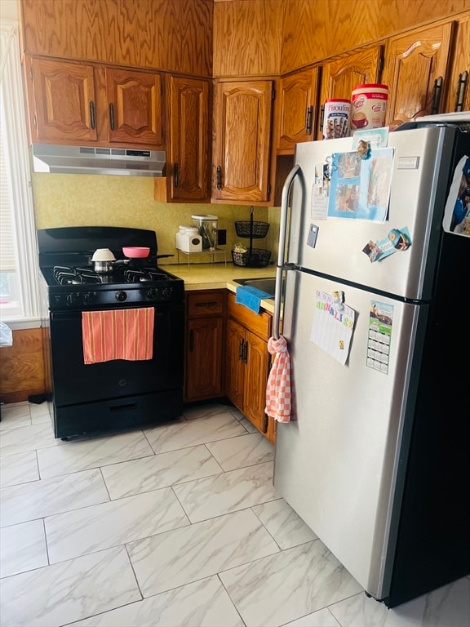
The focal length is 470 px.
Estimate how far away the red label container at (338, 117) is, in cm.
178.5
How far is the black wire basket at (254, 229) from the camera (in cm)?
348.4
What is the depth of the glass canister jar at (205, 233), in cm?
343.4
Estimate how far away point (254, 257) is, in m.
3.445
